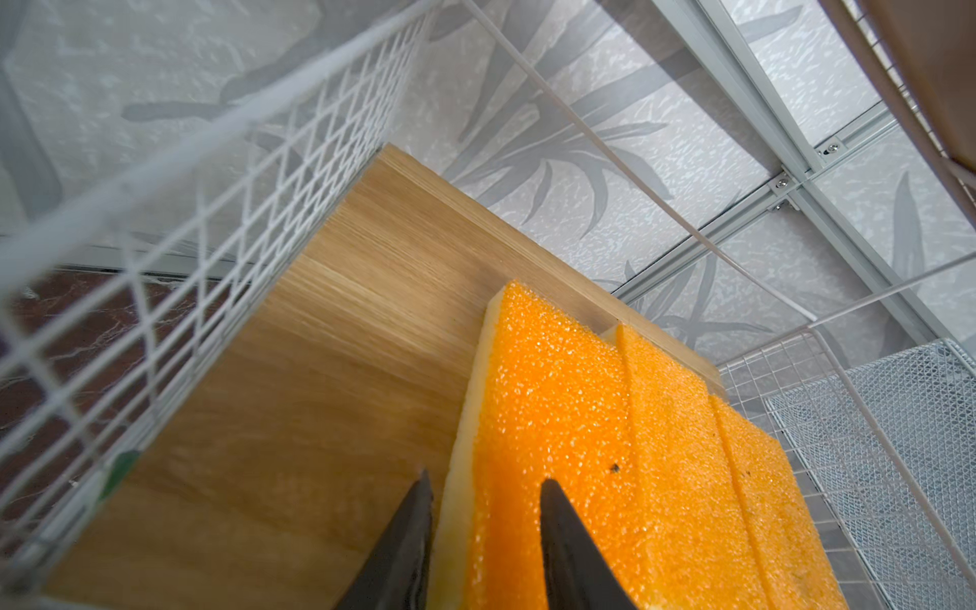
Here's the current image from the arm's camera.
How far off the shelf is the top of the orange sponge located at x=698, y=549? Its top is 2.3 cm up.
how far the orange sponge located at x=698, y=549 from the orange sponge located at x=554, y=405 That's roughly 7.7 cm.
